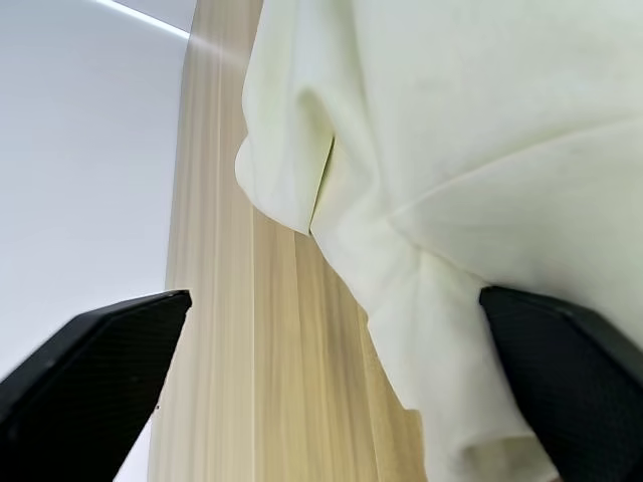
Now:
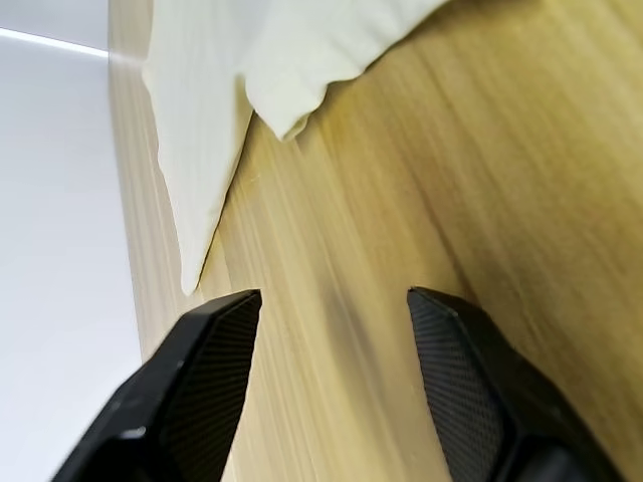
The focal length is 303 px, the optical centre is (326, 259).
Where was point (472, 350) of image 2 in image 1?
on the gripper
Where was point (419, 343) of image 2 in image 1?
on the gripper
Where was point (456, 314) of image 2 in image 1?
on the gripper
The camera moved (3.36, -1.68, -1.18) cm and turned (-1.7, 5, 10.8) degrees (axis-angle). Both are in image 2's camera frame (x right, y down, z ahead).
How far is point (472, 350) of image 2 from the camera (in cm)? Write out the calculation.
Match in image 1: it moves with the camera, so can't triangulate
Estimated depth ≈ 6.0 cm
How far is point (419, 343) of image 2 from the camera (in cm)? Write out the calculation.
Match in image 1: it moves with the camera, so can't triangulate
Estimated depth ≈ 8.7 cm
